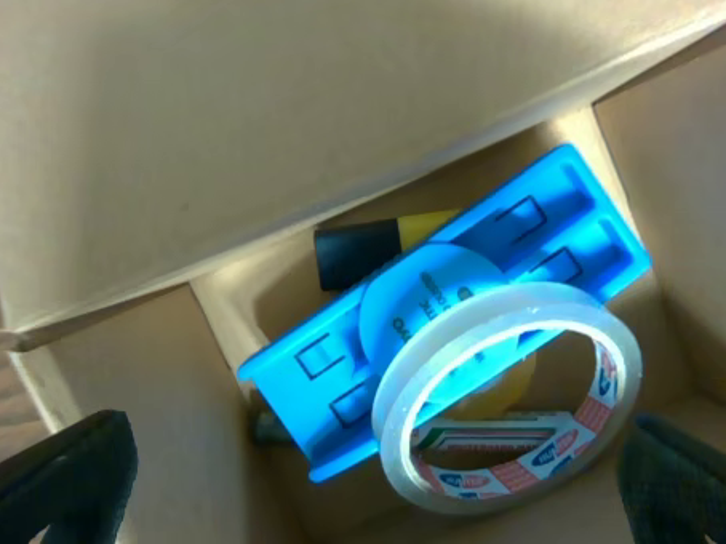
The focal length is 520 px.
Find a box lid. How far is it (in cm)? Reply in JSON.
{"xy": [192, 104], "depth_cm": 12.3}
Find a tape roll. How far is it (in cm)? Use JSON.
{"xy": [518, 309], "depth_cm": 15.2}
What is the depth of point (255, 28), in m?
0.122
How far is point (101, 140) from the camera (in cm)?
12.6
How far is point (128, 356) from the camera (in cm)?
15.9
